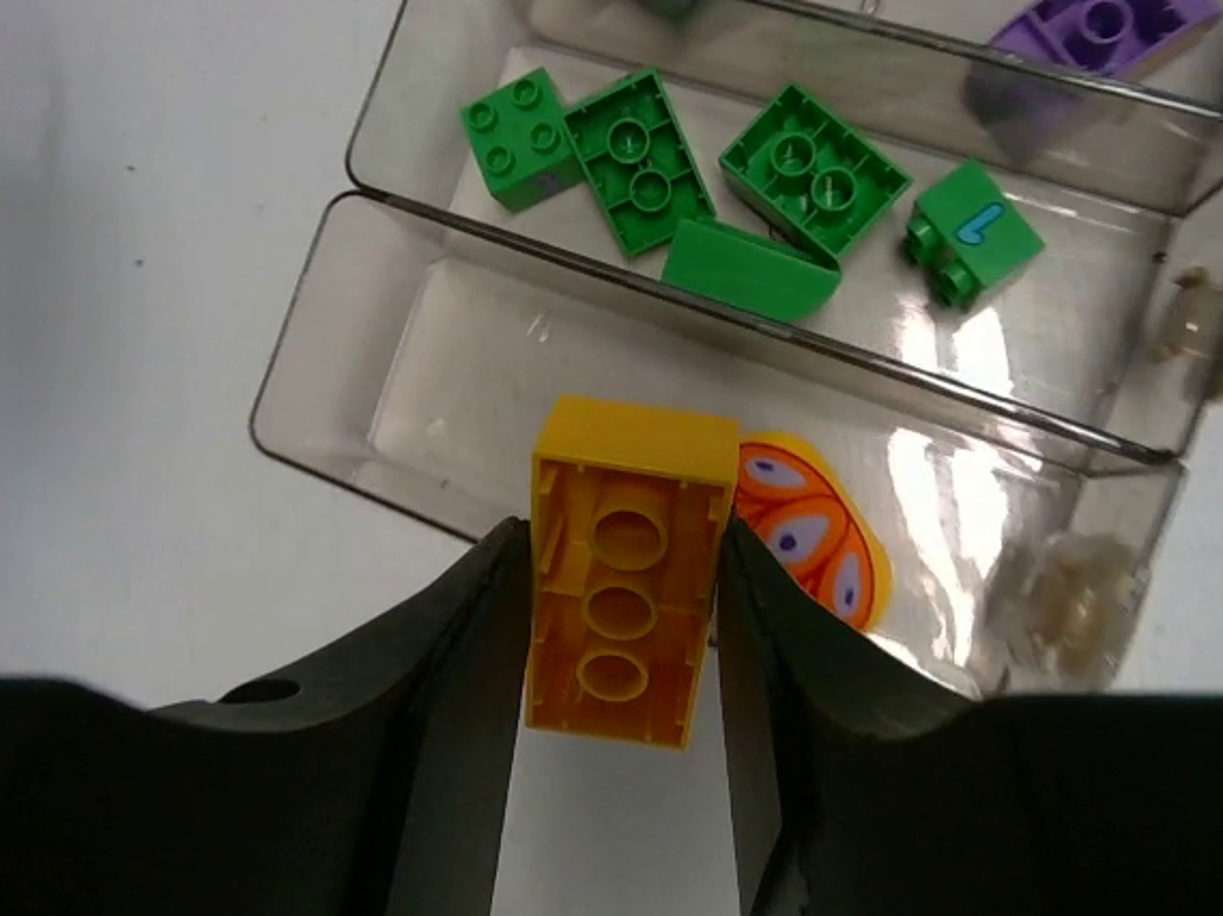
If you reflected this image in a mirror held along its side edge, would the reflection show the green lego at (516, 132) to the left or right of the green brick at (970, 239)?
Right.
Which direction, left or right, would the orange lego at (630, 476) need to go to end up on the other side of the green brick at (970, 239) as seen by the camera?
Right.
